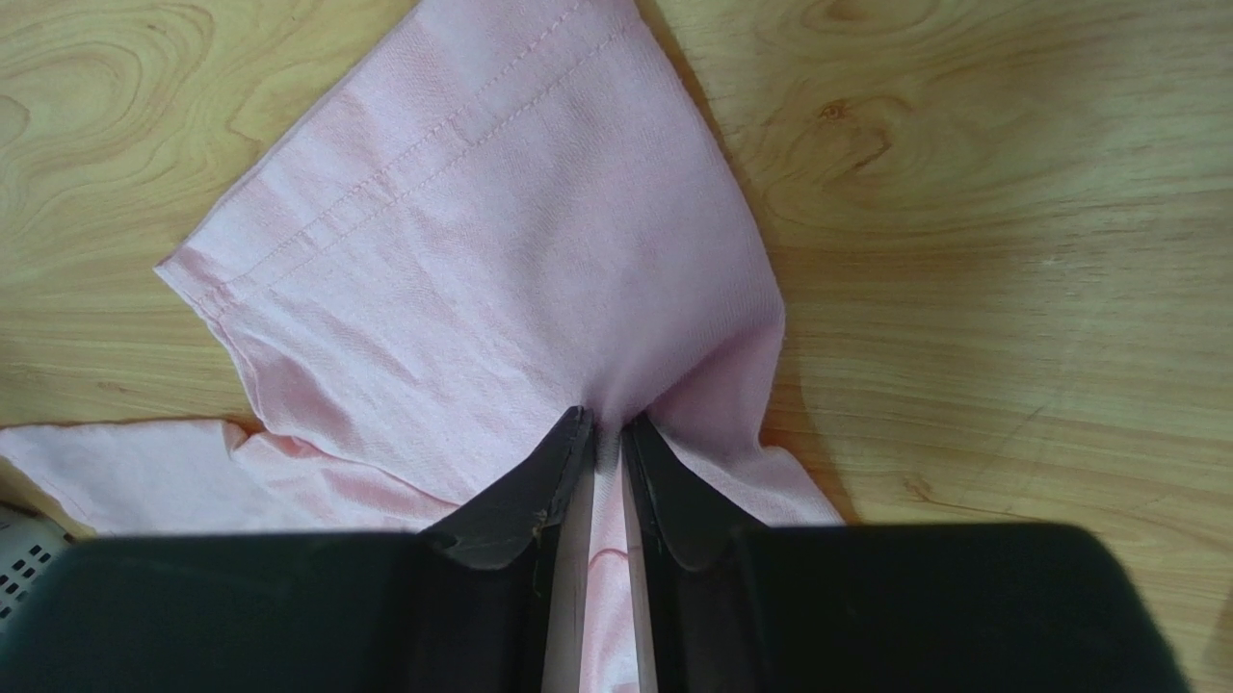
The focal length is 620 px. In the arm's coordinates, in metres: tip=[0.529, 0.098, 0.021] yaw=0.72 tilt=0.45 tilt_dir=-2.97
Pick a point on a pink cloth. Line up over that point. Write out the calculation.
Pink cloth: pixel (492, 274)
Where the gripper would land: (606, 415)
Gap right in the image ≈ -0.024 m
Gap up in the image ≈ 0.035 m
Image right, in the arm's axes = (cos(yaw), sin(yaw)) = (cos(0.72), sin(0.72)) = (0.752, 0.659)
Image up, in the arm's axes = (-sin(yaw), cos(yaw)) = (-0.659, 0.752)
Move = gap right * image right + gap up * image up = -0.024 * (0.752, 0.659) + 0.035 * (-0.659, 0.752) = (-0.041, 0.011) m
New position = tip + move = (0.529, 0.098) + (-0.041, 0.011) = (0.488, 0.109) m
Distance to move = sqrt((-0.041)^2 + 0.011^2) = 0.042 m
Lined up before the move (within 0.02 m)? 0.042 >= 0.02, so no
